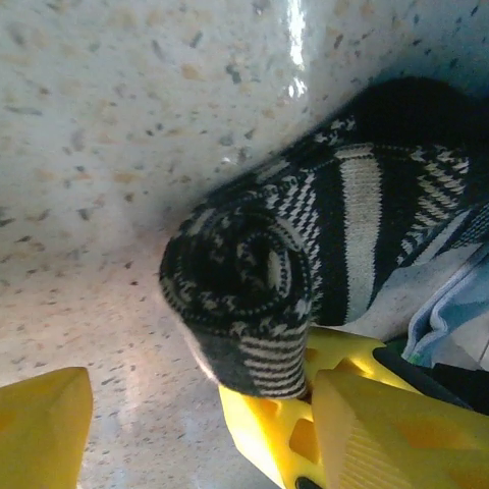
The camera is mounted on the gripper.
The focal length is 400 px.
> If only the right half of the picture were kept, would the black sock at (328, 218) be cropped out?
no
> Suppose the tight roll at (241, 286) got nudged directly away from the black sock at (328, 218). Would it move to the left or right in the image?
left
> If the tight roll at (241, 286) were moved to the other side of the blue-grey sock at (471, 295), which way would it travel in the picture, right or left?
right
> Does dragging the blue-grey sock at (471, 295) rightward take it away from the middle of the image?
yes
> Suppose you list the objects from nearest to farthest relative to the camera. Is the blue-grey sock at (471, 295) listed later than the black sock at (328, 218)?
yes
